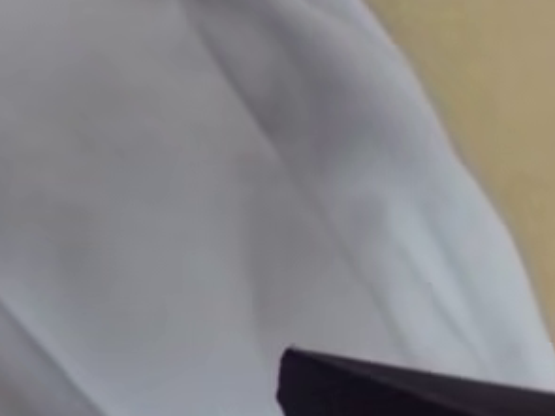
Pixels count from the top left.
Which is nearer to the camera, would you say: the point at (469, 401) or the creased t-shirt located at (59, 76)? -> the point at (469, 401)
